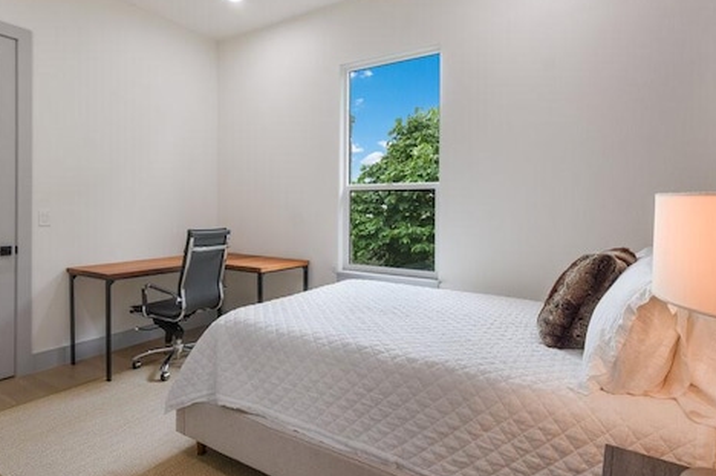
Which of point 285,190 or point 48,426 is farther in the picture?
point 285,190

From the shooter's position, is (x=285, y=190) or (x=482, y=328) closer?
(x=482, y=328)

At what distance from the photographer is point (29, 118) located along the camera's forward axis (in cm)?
287

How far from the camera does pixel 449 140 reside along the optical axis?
3.27 m

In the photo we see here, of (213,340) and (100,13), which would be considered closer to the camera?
(213,340)

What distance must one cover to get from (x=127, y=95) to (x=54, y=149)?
0.80m

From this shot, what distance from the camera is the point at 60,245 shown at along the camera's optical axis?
315cm

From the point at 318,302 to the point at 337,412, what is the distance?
2.72 feet

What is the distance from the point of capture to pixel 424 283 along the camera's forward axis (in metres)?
3.47

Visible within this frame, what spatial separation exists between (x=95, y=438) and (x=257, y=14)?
11.3ft

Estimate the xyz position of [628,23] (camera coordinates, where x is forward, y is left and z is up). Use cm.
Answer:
(267, -154, 124)

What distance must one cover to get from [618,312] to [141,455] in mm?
2150

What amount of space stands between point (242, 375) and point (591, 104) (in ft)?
8.23

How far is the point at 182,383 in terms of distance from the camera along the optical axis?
6.89 ft

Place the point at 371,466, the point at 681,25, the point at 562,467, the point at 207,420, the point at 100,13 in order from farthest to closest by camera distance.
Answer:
the point at 100,13
the point at 681,25
the point at 207,420
the point at 371,466
the point at 562,467

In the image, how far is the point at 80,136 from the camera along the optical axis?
322cm

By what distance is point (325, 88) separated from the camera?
3758 mm

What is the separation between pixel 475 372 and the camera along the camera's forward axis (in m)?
1.59

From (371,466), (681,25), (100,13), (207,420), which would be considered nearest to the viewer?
(371,466)

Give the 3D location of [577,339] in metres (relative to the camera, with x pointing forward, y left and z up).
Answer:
(1.85, -0.83, -0.38)

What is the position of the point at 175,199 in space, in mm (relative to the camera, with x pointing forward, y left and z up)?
(4055, 1758, 369)

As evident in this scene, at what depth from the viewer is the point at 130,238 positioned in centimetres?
367

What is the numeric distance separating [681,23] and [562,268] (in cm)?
149
